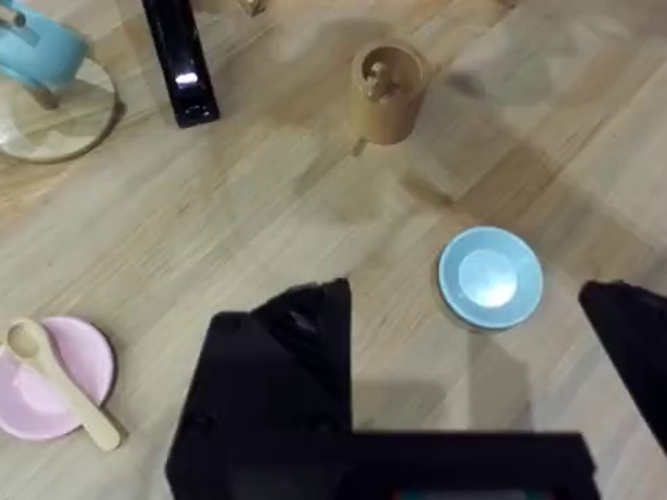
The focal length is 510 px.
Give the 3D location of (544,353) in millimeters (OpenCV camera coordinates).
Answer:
(156, 76, 368)

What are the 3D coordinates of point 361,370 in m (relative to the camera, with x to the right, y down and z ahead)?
(0.021, 0.085, 0.358)

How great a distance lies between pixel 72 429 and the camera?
1.074 feet

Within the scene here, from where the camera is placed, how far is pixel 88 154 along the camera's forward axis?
1.330 ft

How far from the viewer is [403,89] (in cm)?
41.0

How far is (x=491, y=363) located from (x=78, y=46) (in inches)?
13.76

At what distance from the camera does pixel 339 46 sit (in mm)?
454

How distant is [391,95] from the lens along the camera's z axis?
36.8 cm

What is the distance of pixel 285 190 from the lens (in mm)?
403

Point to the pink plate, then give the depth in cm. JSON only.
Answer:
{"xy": [25, 396], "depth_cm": 33.8}

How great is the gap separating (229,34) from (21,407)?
33.5 cm

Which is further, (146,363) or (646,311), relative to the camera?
(146,363)

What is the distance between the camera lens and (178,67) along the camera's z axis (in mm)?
395

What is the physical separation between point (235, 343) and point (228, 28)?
0.383m

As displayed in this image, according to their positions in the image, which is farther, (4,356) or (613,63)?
(613,63)

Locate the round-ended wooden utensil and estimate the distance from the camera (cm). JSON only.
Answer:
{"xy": [61, 381], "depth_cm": 32.9}

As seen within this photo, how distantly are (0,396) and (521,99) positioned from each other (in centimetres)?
45.8

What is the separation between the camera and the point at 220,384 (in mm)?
138

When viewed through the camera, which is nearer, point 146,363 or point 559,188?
point 146,363
